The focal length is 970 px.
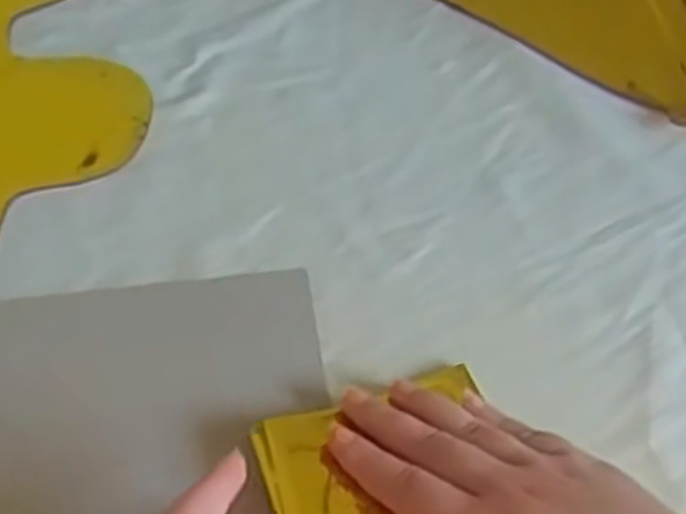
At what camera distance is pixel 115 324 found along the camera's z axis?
1.529ft

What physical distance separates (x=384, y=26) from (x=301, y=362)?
0.799 ft

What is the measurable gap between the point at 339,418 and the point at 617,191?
20.3cm

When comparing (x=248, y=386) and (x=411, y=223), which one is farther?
(x=411, y=223)

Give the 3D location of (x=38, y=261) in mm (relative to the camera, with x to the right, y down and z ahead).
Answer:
(-146, 3, 490)

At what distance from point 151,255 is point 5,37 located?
0.195 meters

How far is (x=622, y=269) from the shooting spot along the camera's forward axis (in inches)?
18.91

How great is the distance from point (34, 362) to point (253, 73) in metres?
0.214

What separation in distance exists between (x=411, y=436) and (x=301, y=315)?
0.318 feet

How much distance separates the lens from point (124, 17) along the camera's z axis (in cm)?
60.6

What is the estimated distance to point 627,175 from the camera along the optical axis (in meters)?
0.516

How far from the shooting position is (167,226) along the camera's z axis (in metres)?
0.501

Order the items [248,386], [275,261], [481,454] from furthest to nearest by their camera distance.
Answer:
[275,261] > [248,386] > [481,454]

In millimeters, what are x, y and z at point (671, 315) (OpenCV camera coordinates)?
(161, 28, 460)

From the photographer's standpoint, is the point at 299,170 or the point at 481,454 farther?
the point at 299,170

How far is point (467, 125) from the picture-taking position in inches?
21.45

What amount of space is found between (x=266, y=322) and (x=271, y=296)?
15 mm

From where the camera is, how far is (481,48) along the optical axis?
0.586m

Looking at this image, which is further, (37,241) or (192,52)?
(192,52)

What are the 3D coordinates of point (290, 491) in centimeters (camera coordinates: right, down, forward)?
(-2.2, 9.7, 39.7)

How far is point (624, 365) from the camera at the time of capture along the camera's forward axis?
0.447 meters

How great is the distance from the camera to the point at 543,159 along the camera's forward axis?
52.6 cm

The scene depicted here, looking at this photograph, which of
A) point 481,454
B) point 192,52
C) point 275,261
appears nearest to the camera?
point 481,454
